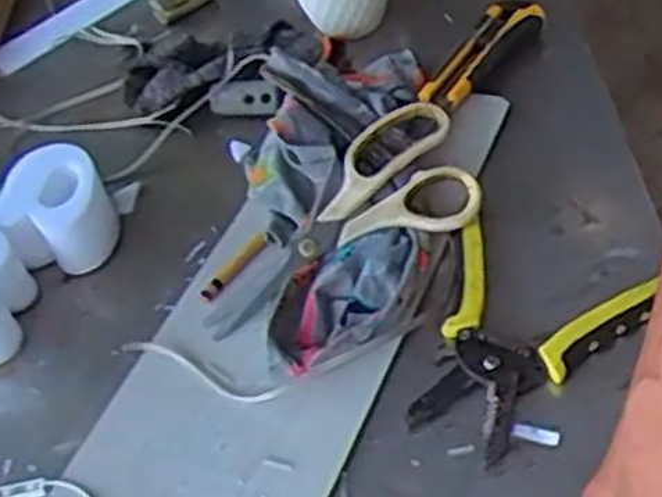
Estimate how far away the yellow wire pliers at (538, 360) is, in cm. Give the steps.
Opposite edges: (481, 218), (409, 430)
Real span parallel to the image plane: about 12.1 cm
Apparent span = sqrt((481 - 409)^2 + (430 - 218)^2) = 224 px
Focal length: about 980 px
Distance from the camera = focal length * real span / apparent span = 980 * 12.1 / 224 = 52.9 cm
